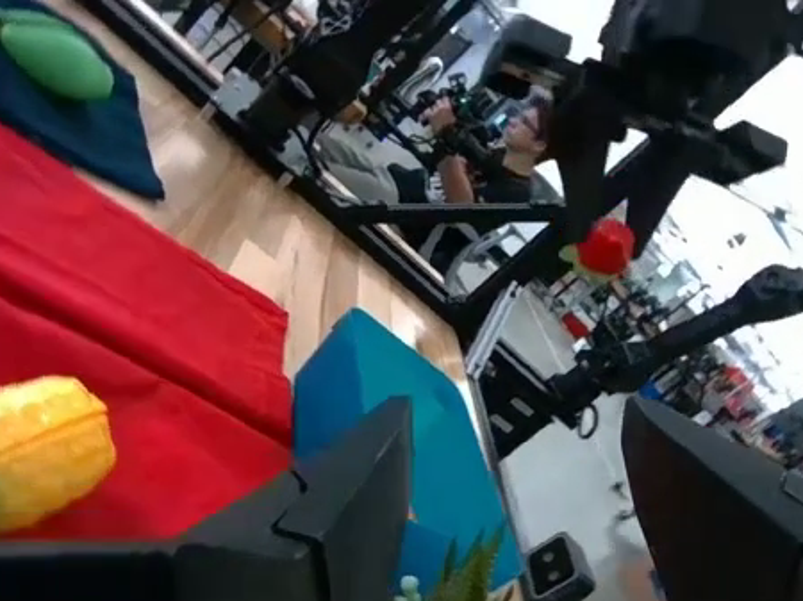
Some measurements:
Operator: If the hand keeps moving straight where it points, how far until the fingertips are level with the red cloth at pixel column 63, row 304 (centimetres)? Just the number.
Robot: 17.8
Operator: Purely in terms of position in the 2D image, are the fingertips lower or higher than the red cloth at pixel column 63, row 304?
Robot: lower
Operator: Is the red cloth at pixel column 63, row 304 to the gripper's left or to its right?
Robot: left
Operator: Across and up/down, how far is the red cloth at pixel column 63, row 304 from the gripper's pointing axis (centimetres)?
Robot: left by 21.9, down by 3.3
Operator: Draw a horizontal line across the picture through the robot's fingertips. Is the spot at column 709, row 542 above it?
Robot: no
